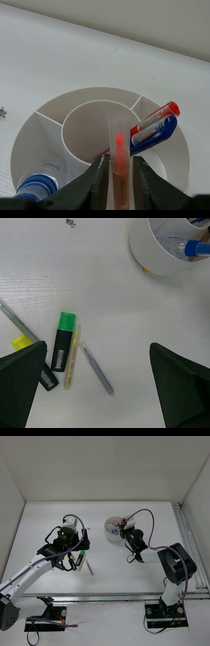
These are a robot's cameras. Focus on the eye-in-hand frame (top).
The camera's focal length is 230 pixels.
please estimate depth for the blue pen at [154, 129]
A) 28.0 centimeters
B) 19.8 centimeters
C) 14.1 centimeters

C

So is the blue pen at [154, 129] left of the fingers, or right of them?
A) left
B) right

B

